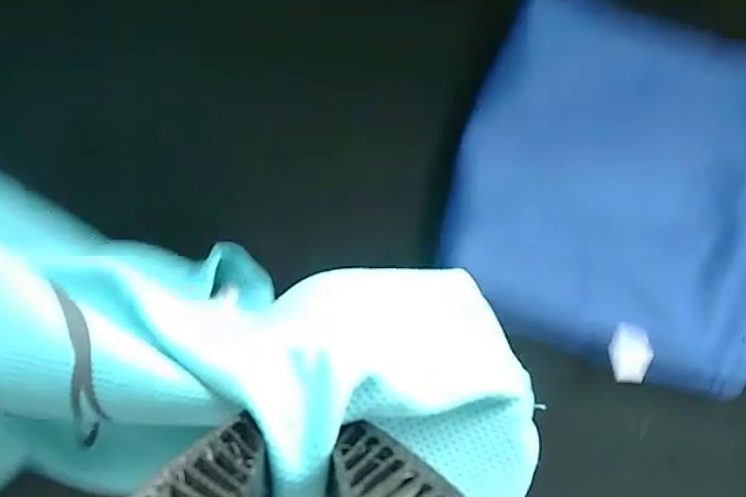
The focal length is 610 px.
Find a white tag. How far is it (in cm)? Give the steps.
Pixel: (632, 354)
Edges: (620, 382), (638, 328)
Apparent span = √((638 - 620)² + (382 - 328)²) = 57 px
Actual span ≈ 2.8 cm
Distance from the camera = focal length · actual span / apparent span = 610 · 2.8 / 57 = 30.0 cm
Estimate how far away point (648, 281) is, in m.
0.315
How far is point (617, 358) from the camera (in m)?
0.304
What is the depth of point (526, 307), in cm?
30.4
